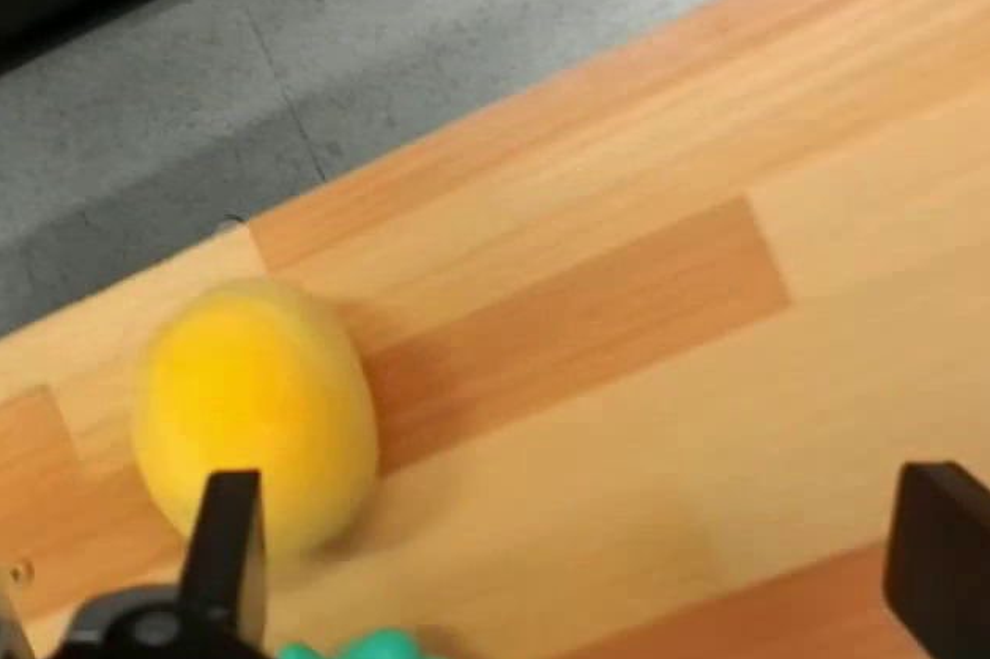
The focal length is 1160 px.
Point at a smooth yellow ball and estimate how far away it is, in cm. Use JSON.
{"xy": [253, 387], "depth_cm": 26.7}
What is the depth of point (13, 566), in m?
0.325
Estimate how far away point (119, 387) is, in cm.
31.6
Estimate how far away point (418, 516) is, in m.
0.305
